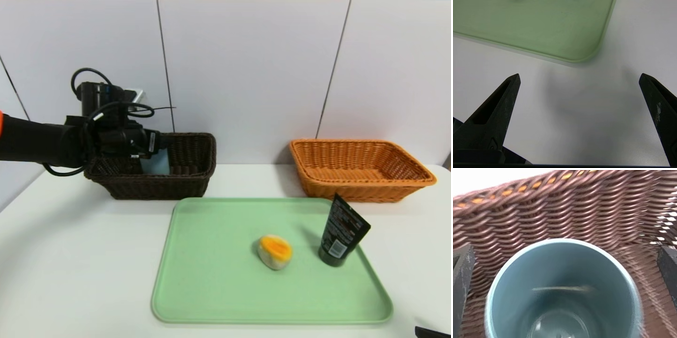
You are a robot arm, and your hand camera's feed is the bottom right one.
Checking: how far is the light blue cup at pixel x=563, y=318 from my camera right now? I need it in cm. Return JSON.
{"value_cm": 19.9}
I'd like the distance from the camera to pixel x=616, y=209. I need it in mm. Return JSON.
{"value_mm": 234}
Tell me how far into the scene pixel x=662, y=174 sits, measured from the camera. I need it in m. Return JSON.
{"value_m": 0.218}
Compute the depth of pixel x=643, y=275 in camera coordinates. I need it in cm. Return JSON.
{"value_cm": 26.2}
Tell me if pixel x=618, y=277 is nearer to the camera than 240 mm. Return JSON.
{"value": true}
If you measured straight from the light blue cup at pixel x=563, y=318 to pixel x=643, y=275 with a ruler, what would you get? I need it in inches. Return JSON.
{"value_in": 4.1}
